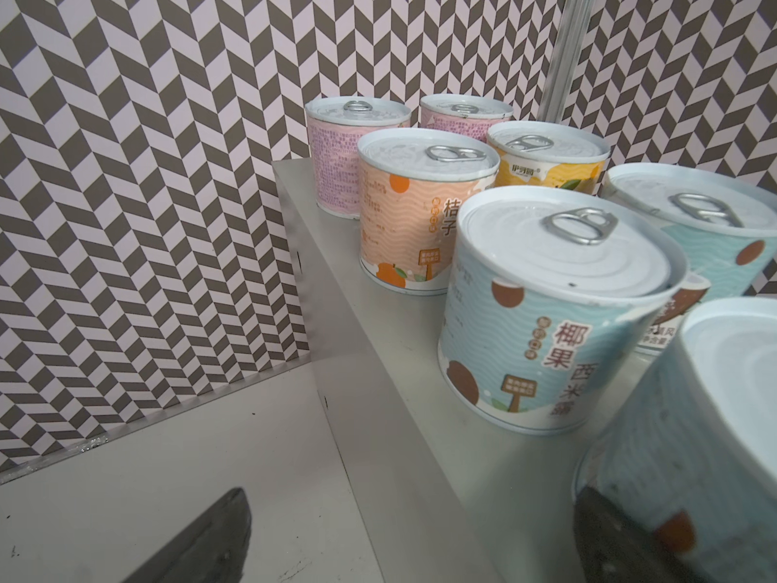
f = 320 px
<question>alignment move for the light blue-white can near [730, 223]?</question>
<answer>Right by 13.6 centimetres, up by 6.2 centimetres.</answer>
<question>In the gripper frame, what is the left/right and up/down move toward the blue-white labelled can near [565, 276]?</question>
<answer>Right by 5.0 centimetres, up by 5.4 centimetres.</answer>
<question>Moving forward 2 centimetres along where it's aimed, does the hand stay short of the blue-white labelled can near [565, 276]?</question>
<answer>Yes.</answer>
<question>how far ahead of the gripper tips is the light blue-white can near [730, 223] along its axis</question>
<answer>7.5 centimetres.</answer>
